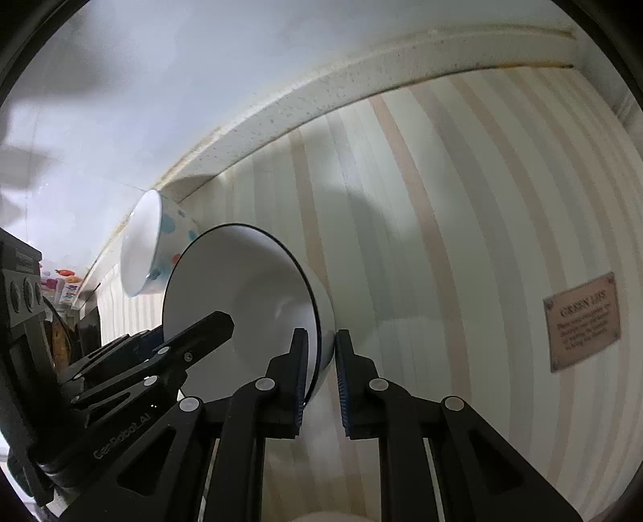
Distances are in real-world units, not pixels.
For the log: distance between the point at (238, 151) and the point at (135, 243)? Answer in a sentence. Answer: From the point at (238, 151) to the point at (135, 243) it is 6.6 inches.
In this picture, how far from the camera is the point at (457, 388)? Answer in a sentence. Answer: The z-distance from the camera to the point at (457, 388) is 5.2 inches.
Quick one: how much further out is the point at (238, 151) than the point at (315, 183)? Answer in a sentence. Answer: From the camera, the point at (238, 151) is more distant than the point at (315, 183) by 1.4 inches.
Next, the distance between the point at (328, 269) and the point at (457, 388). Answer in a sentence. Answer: Measured in 3D, the distance from the point at (328, 269) to the point at (457, 388) is 4.9 inches.
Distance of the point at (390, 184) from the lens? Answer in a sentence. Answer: Measured from the camera, the point at (390, 184) is 6.8 inches away.
